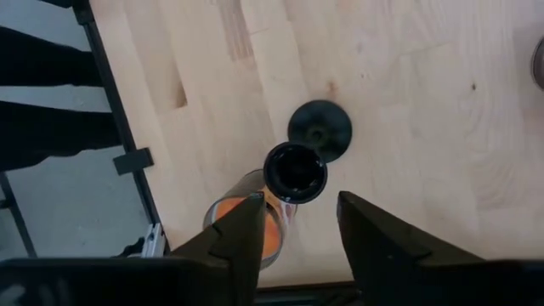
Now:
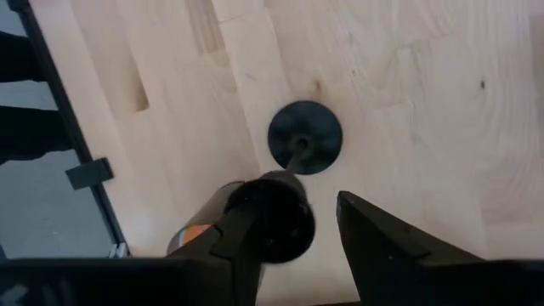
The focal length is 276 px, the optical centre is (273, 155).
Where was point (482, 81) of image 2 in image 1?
[473, 84]
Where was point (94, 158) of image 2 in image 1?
[138, 148]
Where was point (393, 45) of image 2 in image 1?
[396, 53]
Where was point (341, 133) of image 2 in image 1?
[351, 128]
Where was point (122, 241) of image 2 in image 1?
[158, 222]
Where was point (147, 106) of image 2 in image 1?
[185, 104]
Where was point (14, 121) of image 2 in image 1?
[57, 120]
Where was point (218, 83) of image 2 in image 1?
[247, 85]
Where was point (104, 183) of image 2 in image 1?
[145, 169]
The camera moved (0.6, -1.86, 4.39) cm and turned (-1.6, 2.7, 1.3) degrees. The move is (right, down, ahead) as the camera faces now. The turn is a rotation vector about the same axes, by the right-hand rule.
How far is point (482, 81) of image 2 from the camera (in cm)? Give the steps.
In image 1: (473, 84)
Lens distortion: small
Without the rotation = (473, 84) rotated by (1.6, -2.7, -1.3) degrees = (454, 74)
Disparity in x = 454 - 482 = -28 px
Pixels from centre = 454 - 273 = 181 px
Depth = (focal length * move right - pixels from centre * move ahead) / disparity = (276 * 0.6 - 181 * 4.39) / (-28) = (165.6 - 794.59) / (-28) = -628.99 / (-28) = 22.5 cm
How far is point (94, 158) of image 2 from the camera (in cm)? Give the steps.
In image 1: (138, 148)
Lens distortion: small
Without the rotation = (138, 148) rotated by (1.6, -2.7, -1.3) degrees = (121, 143)
Disparity in x = 121 - 94 = 27 px
Pixels from centre = 121 - 273 = -152 px
Depth = (focal length * move right - pixels from centre * move ahead) / disparity = (276 * 0.6 - (-152) * 4.39) / 27 = (165.6 - (-667.28)) / 27 = 832.88 / 27 = 30.8 cm
